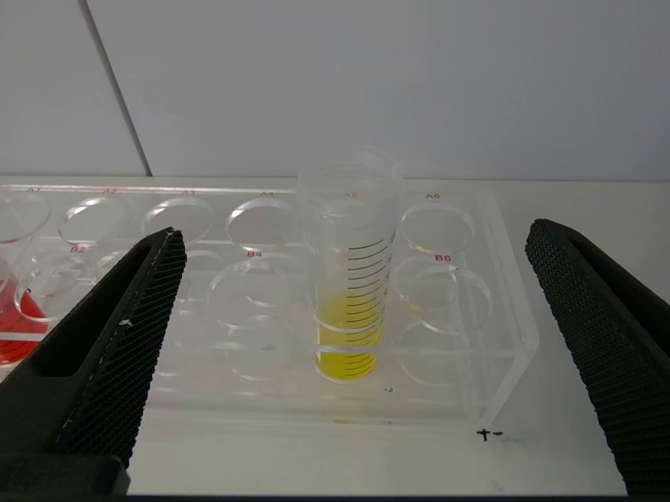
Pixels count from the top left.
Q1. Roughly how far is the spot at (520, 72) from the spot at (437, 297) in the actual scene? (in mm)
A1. 144mm.

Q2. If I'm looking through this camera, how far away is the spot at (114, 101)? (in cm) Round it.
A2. 28cm.

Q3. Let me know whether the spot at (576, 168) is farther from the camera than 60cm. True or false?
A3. False.

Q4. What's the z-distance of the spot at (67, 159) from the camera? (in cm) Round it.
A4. 32cm.

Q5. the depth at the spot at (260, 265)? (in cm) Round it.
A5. 25cm.

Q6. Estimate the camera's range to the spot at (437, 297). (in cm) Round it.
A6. 23cm.

